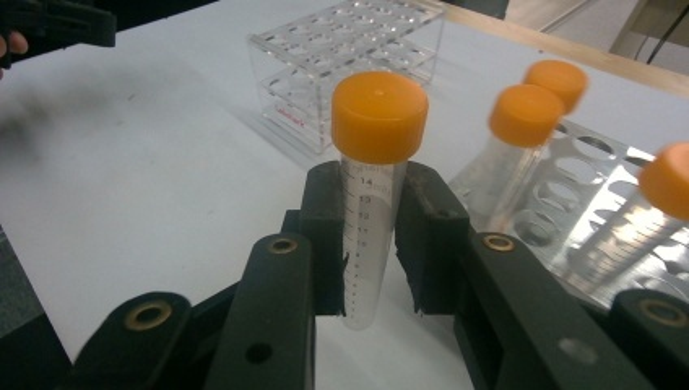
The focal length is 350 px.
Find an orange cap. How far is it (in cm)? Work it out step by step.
Location: (377, 114)
Endpoints: (332, 117), (426, 117)
Size in pixels = 426 − 332 = 94 px
Physical size ≈ 1.9 cm
Distance from the camera = focal length × physical size / size in pixels = 350 × 1.9 / 94 = 7.1 cm
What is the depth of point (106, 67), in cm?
37.3
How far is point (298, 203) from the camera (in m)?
0.251
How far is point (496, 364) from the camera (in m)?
0.068
